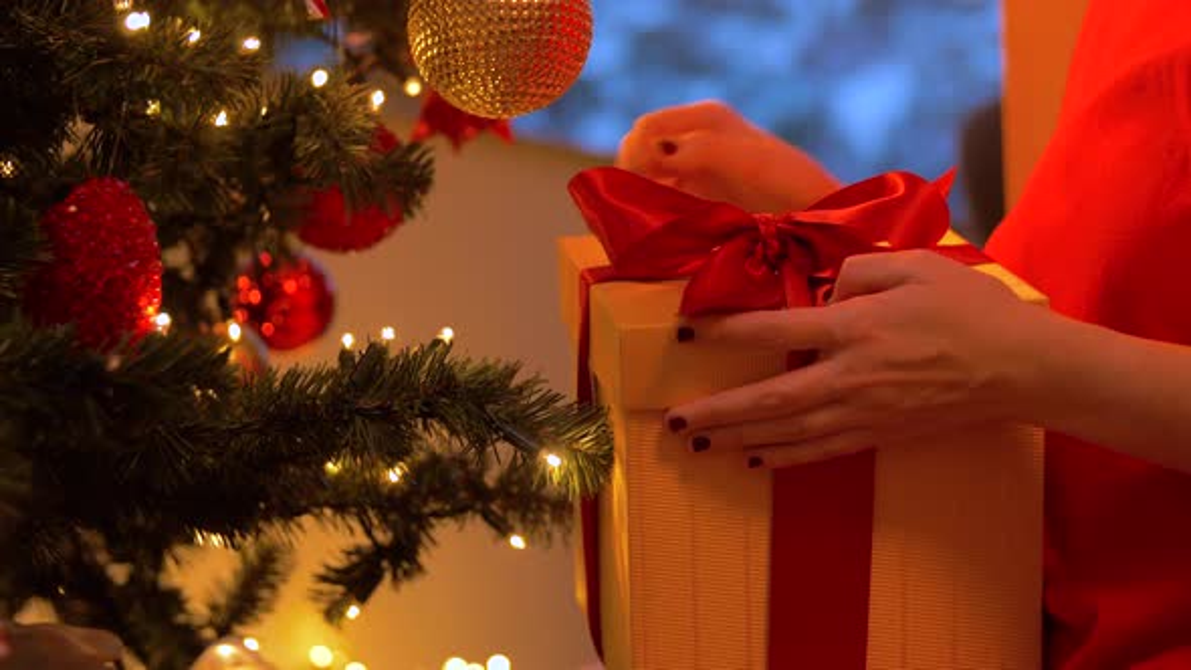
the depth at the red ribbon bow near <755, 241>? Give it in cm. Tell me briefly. The red ribbon bow near <755, 241> sits about 97.0 cm away.
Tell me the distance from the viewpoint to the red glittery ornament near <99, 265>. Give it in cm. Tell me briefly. Estimated at 92.6 cm.
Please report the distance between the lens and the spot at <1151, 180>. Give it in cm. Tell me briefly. It's about 99.5 cm away.
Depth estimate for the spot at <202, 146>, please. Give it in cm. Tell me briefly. About 106.1 cm from the camera.
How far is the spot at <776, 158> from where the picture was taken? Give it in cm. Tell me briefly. Close to 113.3 cm.
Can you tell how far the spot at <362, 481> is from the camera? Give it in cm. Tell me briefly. Maybe 114.6 cm.
